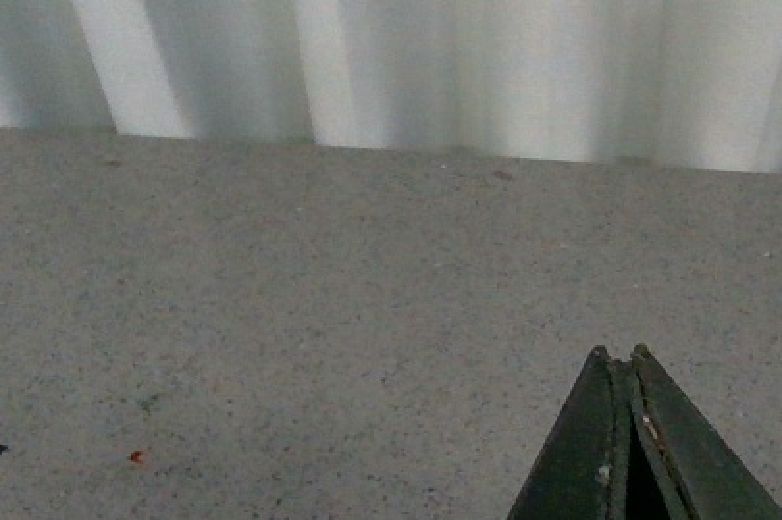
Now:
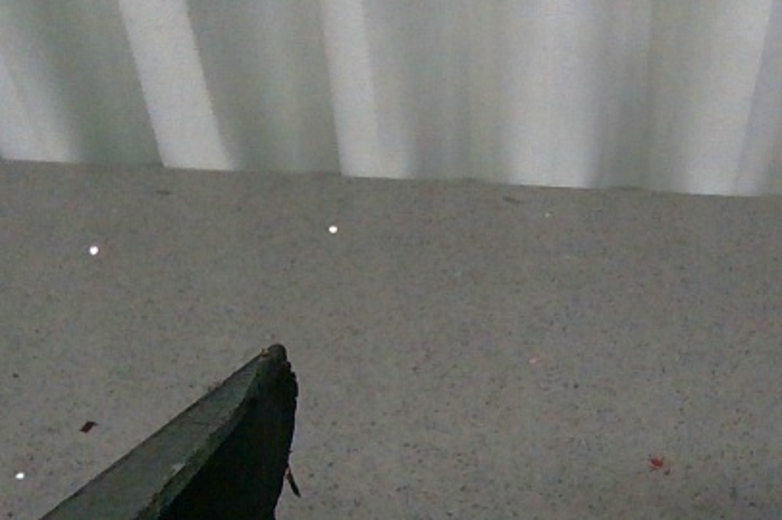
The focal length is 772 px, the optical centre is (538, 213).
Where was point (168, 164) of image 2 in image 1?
[121, 130]
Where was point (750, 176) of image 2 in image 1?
[772, 148]
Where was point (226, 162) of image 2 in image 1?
[185, 128]
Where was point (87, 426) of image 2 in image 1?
out of view
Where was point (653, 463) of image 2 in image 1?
hidden
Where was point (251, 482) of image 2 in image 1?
on the gripper
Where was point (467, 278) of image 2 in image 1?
[449, 269]
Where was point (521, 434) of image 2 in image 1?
[503, 464]
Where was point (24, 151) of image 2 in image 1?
out of view
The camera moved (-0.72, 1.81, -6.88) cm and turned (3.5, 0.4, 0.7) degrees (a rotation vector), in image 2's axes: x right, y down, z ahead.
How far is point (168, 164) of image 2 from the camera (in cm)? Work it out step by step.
Same point in image 1: (121, 130)
Lens distortion: small
Without the rotation = (121, 130) rotated by (-3.5, -0.4, -0.7) degrees = (115, 182)
Shift in x = 115 − 168 = -53 px
Pixels from centre = 115 − 538 = -423 px
Depth = (focal length × move right − pixels from centre × move ahead) / shift = (772 × (-0.72) − (-423) × (-6.88)) / (-53) = (-555.84 − 2910.24) / (-53) = -3466.08 / (-53) = 65.4 cm
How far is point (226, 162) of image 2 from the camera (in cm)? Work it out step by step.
Same point in image 1: (185, 128)
Lens distortion: small
Without the rotation = (185, 128) rotated by (-3.5, -0.4, -0.7) degrees = (179, 180)
Shift in x = 179 − 226 = -47 px
Pixels from centre = 179 − 538 = -359 px
Depth = (focal length × move right − pixels from centre × move ahead) / shift = (772 × (-0.72) − (-359) × (-6.88)) / (-47) = (-555.84 − 2469.92) / (-47) = -3025.76 / (-47) = 64.4 cm
